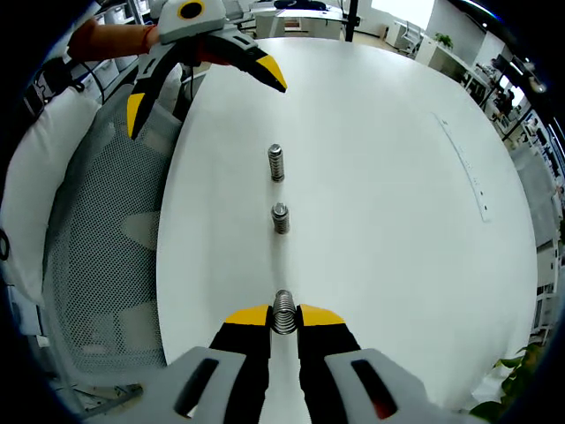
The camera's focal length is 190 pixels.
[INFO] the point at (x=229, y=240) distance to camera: 21.0 cm
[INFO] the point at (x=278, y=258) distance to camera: 20.4 cm
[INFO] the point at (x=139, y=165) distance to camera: 21.9 cm
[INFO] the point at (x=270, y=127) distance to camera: 26.6 cm
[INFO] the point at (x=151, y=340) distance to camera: 16.5 cm
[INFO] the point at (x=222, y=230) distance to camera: 21.5 cm
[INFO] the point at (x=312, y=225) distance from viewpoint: 21.5 cm
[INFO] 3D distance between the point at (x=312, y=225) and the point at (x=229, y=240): 9.9 cm
